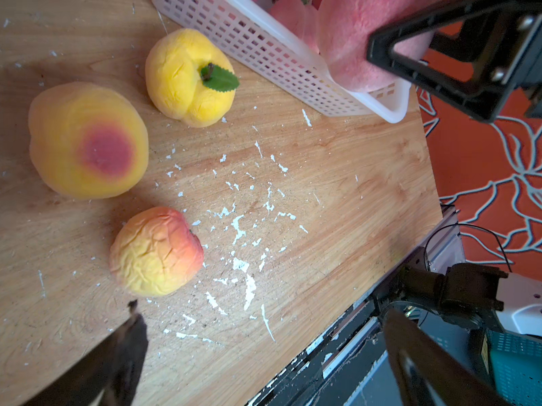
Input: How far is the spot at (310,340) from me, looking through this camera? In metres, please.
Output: Around 0.333 metres.
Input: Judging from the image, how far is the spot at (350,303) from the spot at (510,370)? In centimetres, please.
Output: Approximately 56.9 centimetres.
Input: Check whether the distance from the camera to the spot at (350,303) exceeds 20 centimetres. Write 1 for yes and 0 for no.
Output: 1
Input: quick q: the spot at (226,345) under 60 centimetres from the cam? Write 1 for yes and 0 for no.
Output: 1
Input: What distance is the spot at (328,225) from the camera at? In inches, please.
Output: Maybe 14.3 inches.
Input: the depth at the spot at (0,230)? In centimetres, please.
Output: That's 16.3 centimetres.
